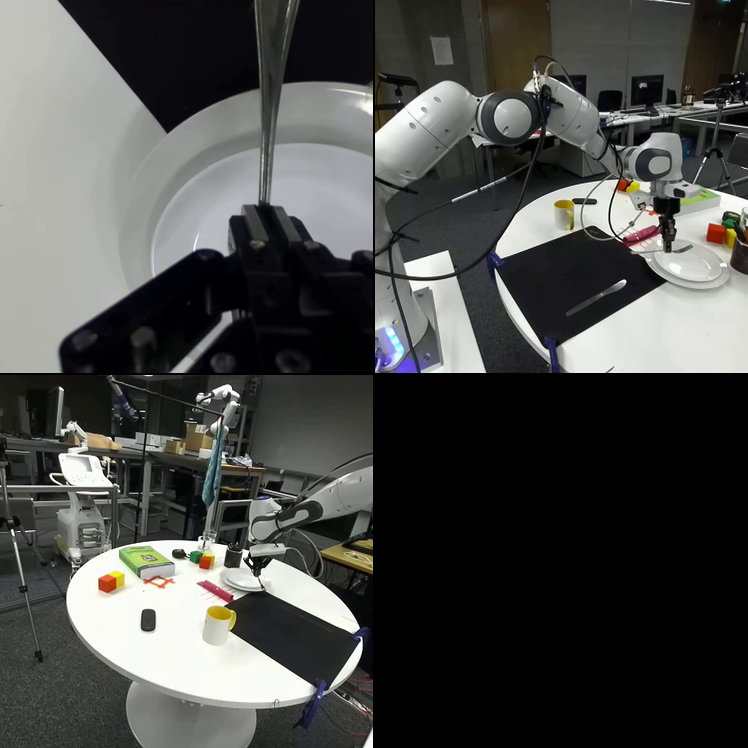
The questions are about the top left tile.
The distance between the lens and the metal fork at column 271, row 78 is 15.9 cm.
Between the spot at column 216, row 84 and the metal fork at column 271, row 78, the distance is 6.7 cm.
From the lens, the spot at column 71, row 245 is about 30.3 cm away.
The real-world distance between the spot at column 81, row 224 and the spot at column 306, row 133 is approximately 18.1 cm.
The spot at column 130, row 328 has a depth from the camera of 9.1 cm.
